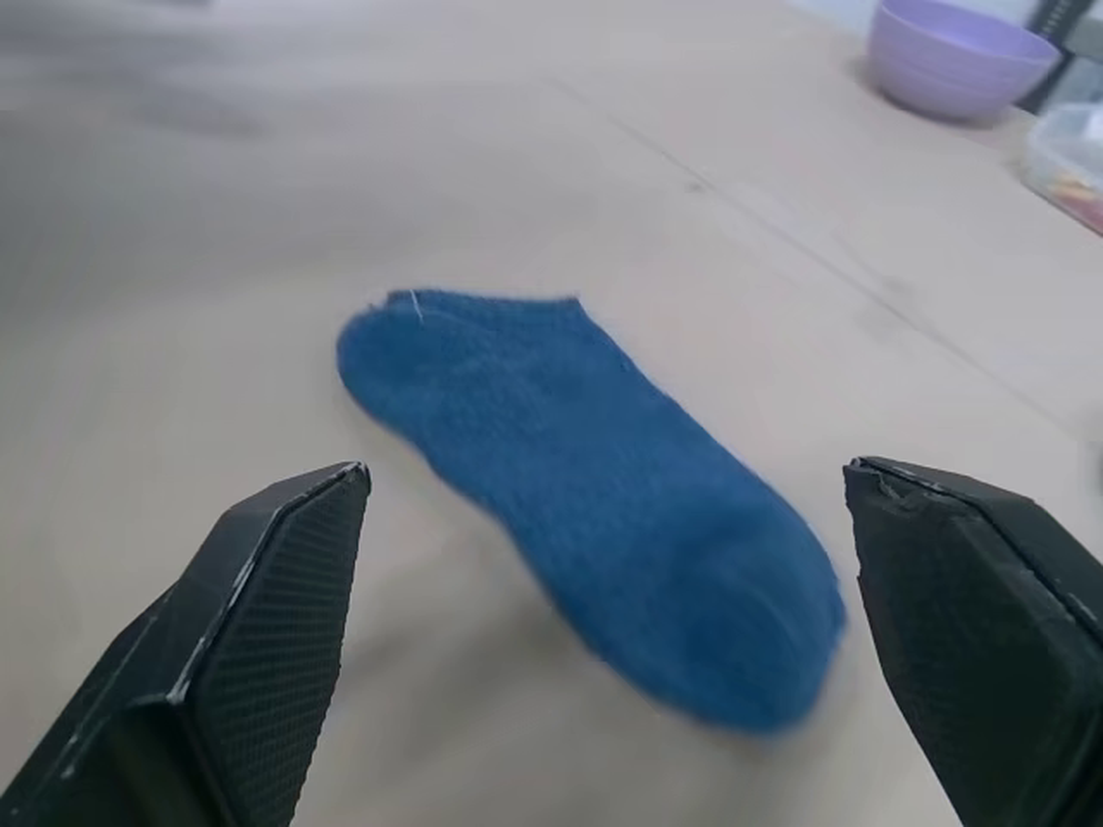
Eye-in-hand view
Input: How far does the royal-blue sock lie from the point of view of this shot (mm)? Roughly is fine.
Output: 173 mm
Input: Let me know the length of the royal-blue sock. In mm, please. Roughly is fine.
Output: 170 mm
